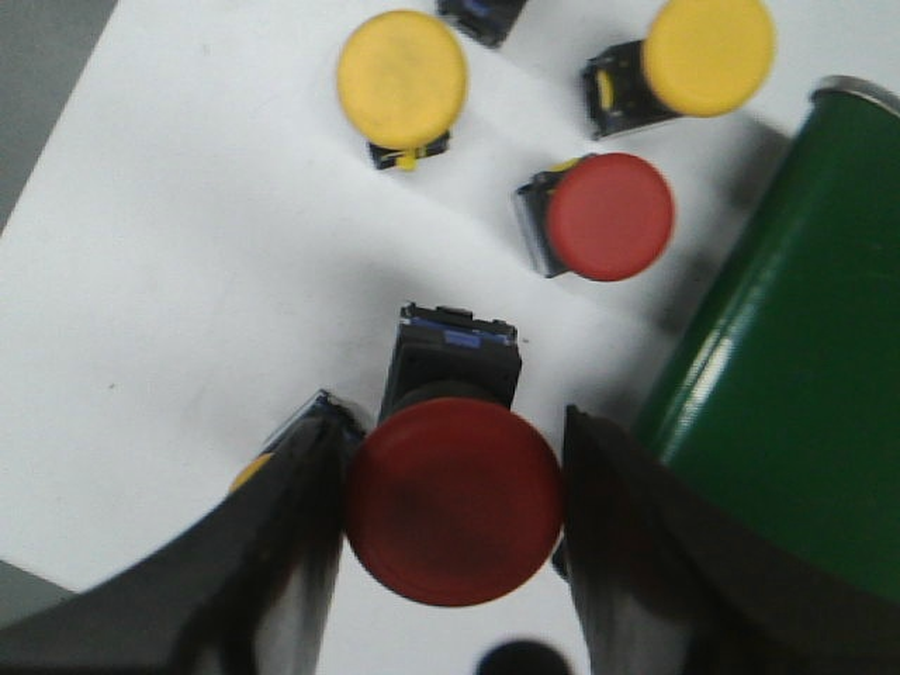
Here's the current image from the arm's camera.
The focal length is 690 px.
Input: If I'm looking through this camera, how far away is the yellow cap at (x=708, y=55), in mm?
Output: 203 millimetres
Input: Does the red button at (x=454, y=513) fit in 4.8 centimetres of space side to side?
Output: yes
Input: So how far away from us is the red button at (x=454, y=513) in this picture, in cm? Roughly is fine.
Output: 12 centimetres
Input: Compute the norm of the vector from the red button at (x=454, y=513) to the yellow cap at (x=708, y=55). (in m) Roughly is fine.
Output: 0.16 metres
